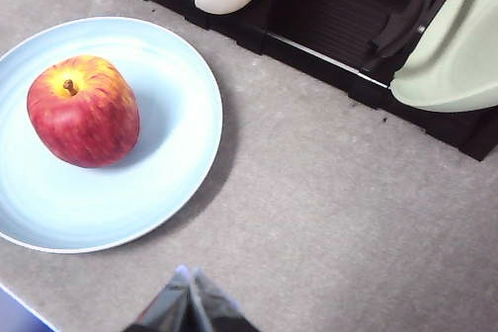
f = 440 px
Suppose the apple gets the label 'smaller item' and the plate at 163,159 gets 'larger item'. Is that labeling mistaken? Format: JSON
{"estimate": "no"}
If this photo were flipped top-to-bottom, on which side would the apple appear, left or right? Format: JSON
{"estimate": "left"}
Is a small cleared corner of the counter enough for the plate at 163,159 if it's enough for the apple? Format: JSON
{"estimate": "no"}
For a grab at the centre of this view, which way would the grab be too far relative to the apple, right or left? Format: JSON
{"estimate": "right"}
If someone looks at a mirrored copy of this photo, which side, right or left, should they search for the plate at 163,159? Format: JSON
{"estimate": "right"}
